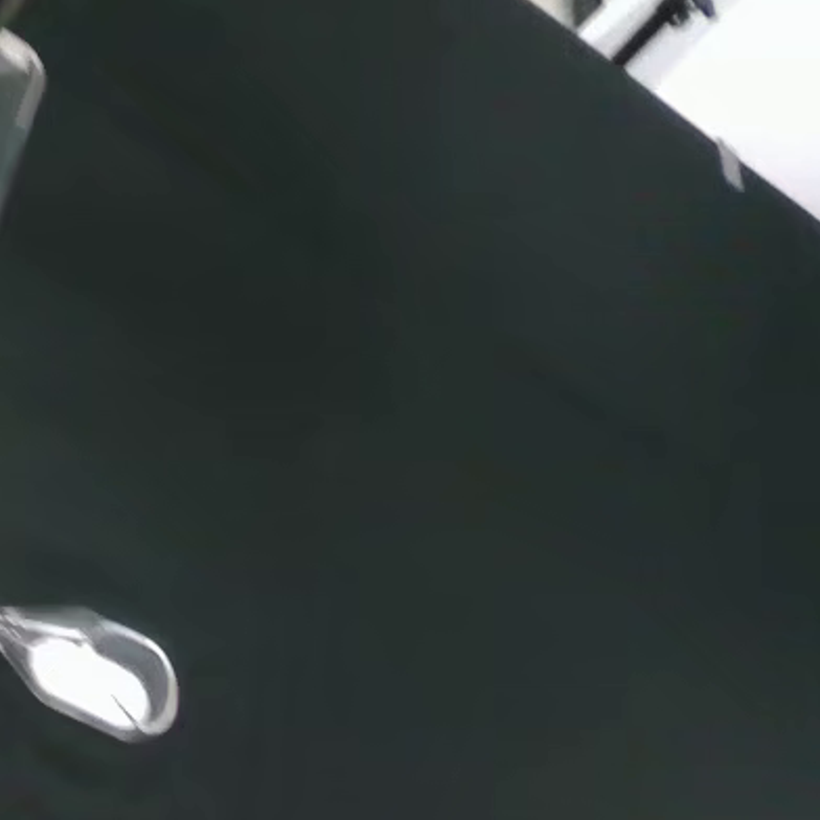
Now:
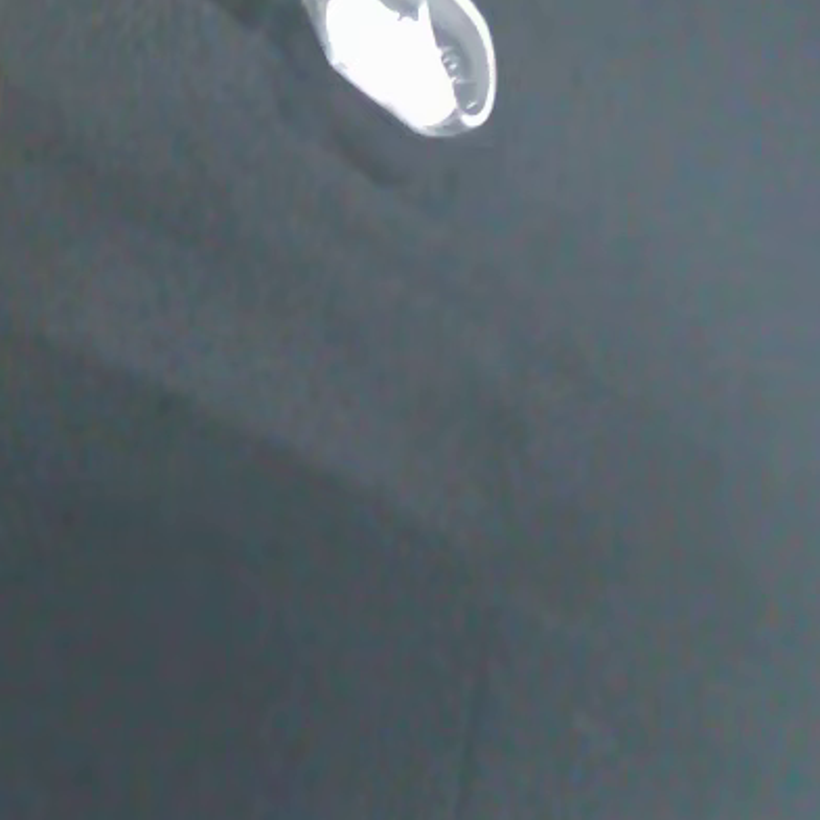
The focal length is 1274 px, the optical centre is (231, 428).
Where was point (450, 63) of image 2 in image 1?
[137, 682]
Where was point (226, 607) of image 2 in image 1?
out of view
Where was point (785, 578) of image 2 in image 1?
out of view
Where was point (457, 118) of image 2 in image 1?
[148, 722]
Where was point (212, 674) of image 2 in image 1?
out of view
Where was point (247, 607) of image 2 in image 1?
out of view
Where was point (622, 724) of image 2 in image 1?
out of view
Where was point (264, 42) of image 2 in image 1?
out of view
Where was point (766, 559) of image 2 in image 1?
out of view
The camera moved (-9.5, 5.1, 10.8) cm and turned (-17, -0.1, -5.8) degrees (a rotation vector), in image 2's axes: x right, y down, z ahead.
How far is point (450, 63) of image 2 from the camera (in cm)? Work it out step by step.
In image 1: (137, 682)
Lens distortion: small
Corrected for the turn = (137, 682) rotated by (17, 0.1, 5.8) degrees = (135, 290)
Shift in x = 135 - 450 = -315 px
Pixels from centre = 135 - 231 = -96 px
Depth = (focal length · move right - pixels from centre · move ahead) / shift = (1274 · (-9.5) - (-96) · 10.8) / (-315) = (-12103 - (-1036.8)) / (-315) = -11066.2 / (-315) = 35.1 cm
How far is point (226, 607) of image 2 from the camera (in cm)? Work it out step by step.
In image 1: out of view, so can't triangulate
Depth by eye ≈ 30.2 cm
